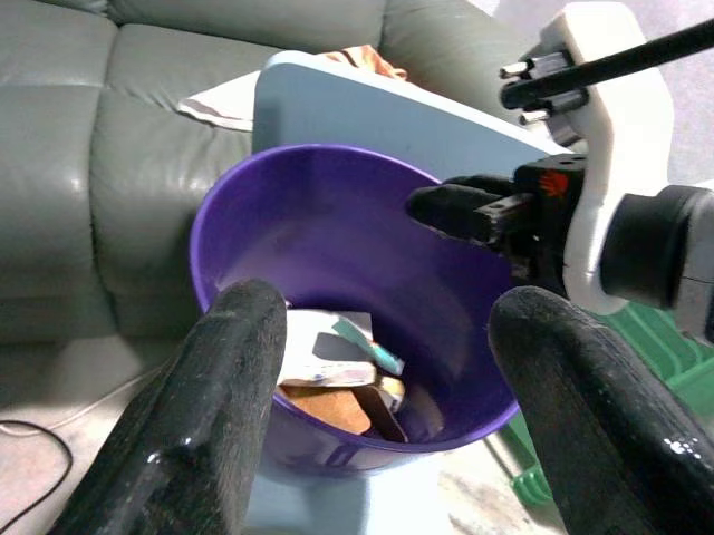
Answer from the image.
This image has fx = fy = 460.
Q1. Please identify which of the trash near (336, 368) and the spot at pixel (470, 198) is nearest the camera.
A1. The spot at pixel (470, 198) is the nearer one.

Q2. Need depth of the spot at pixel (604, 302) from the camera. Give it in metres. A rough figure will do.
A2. Its depth is about 0.18 metres.

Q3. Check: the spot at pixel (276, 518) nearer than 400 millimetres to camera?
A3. No.

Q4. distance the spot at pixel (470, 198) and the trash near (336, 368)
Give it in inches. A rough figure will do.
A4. About 13 inches.

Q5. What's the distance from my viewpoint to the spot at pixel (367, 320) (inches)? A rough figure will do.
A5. The depth is 21 inches.

